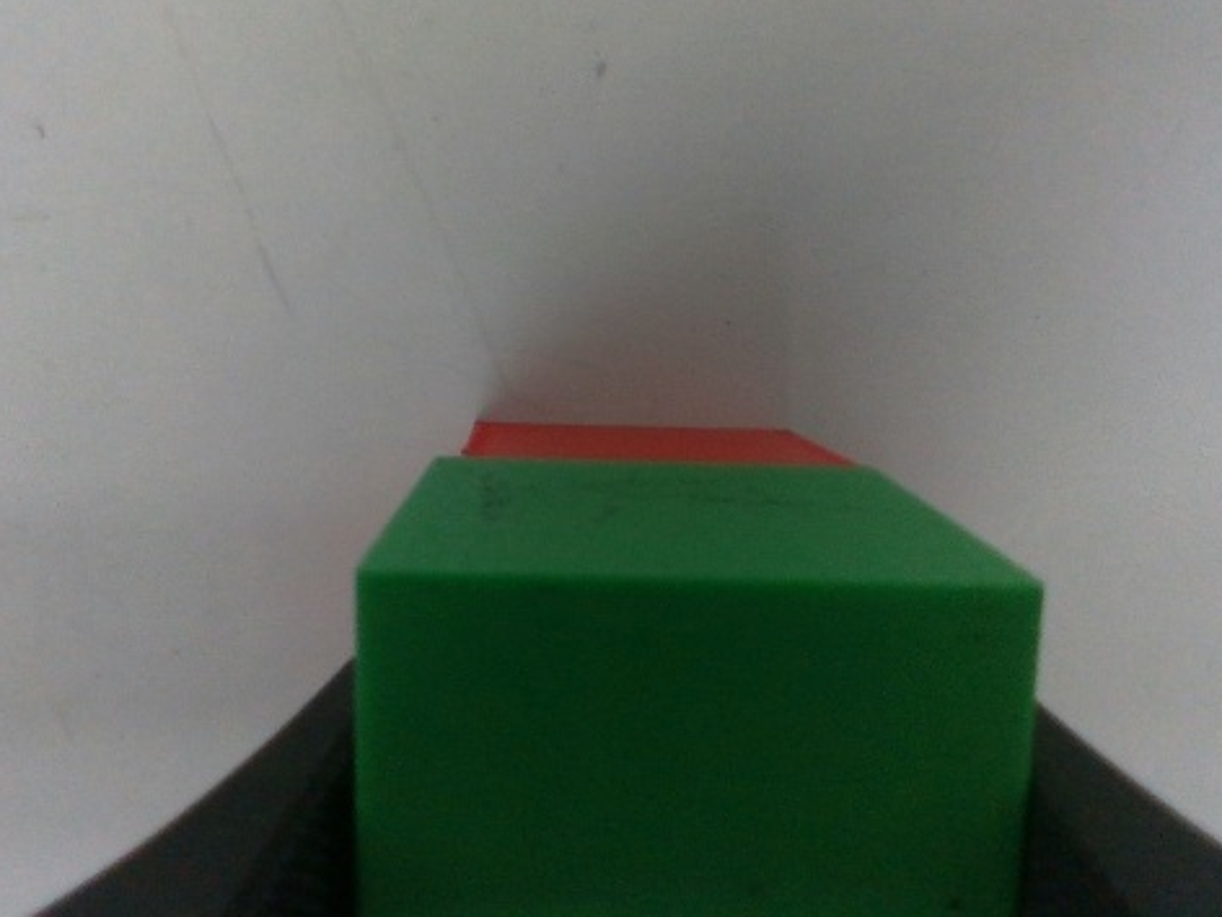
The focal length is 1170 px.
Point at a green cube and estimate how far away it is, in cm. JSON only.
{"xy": [700, 656], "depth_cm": 8.8}
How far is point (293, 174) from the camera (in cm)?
17.0
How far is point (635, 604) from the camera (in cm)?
8.8
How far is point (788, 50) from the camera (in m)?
0.172
